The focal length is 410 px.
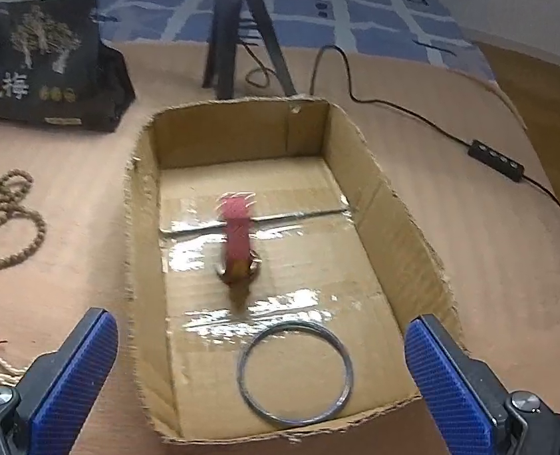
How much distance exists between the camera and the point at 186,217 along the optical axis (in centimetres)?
32.0

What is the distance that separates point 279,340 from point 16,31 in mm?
398

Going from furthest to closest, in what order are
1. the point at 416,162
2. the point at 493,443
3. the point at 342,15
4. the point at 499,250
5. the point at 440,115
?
the point at 342,15 → the point at 440,115 → the point at 416,162 → the point at 499,250 → the point at 493,443

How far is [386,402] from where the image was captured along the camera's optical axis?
0.24 metres

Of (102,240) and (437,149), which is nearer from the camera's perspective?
(102,240)

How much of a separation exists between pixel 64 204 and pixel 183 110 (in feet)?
0.45

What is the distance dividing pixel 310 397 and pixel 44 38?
402mm

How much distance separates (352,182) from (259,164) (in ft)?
0.30

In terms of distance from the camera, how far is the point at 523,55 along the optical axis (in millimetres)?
1507

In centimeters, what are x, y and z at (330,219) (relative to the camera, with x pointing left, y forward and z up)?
(-4.2, 33.5, 0.7)

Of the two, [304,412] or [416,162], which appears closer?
[304,412]

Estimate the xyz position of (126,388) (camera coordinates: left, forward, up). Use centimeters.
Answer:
(9.6, 23.5, -10.5)

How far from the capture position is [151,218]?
299mm

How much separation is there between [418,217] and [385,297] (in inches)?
3.88

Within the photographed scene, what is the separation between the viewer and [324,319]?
0.896ft

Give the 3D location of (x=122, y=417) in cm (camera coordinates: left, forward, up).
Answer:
(9.6, 22.2, -12.0)

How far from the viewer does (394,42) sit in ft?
2.05

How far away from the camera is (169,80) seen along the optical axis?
1.545ft

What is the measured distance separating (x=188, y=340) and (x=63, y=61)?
30.2 centimetres

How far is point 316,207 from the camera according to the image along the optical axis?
1.117 feet

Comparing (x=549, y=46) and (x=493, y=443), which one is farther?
(x=549, y=46)

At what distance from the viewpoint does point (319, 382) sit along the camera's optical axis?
0.794ft

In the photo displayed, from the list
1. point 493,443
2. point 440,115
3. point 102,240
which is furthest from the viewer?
point 440,115
